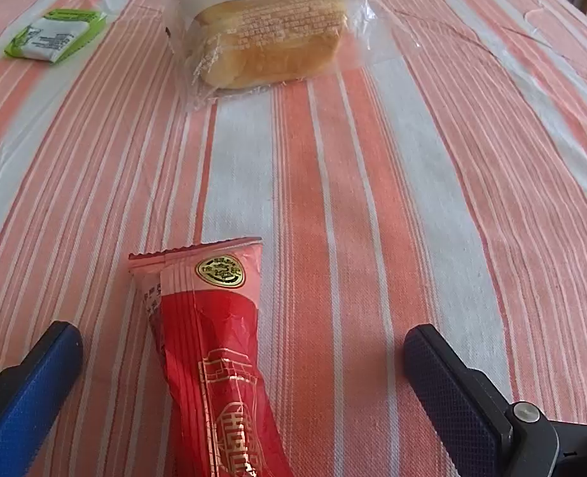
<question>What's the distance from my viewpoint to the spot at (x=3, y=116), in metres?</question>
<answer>0.161</answer>
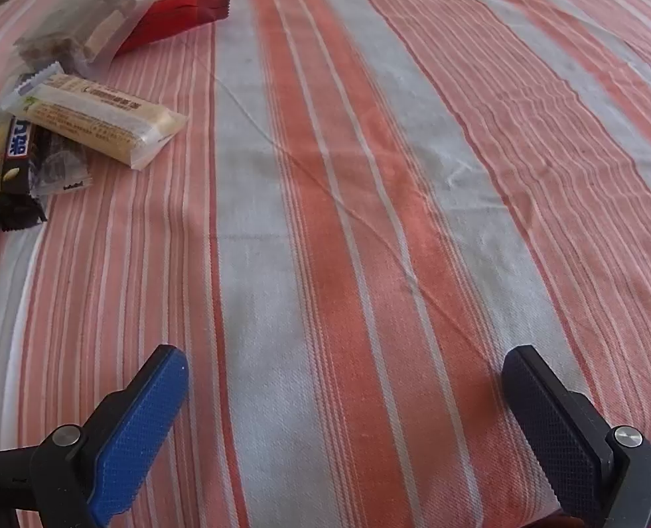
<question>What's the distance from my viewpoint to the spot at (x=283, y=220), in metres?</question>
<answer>0.144</answer>
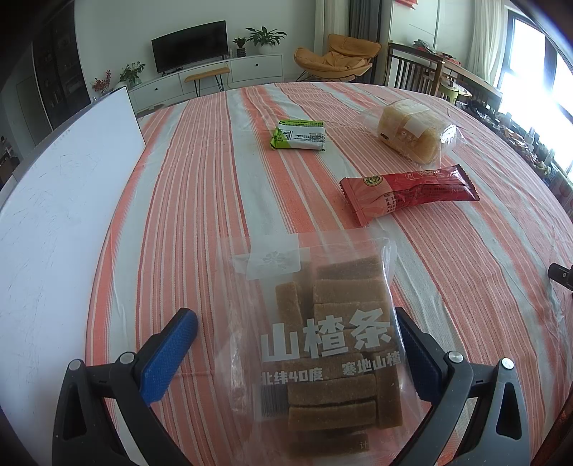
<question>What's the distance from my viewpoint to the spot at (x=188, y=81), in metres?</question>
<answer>1.653</answer>
